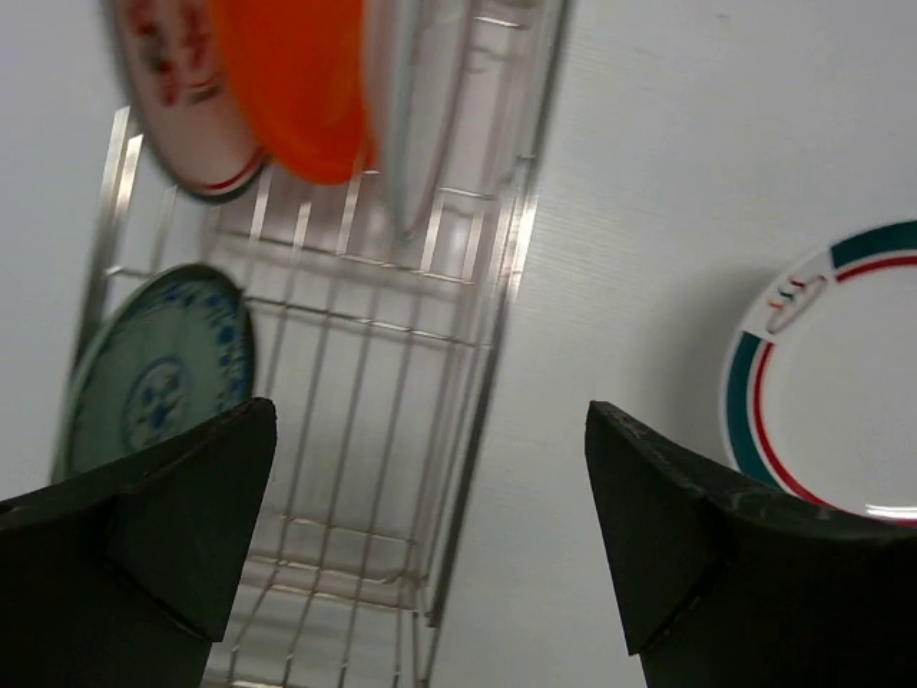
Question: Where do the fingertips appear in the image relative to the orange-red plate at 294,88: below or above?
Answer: below

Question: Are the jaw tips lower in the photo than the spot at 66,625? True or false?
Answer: false

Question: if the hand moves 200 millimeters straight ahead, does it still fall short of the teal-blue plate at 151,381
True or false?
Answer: false

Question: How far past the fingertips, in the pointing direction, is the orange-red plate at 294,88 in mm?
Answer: approx. 187 millimeters

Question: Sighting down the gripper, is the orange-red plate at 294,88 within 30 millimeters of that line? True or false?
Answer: false

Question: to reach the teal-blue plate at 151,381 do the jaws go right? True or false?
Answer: false

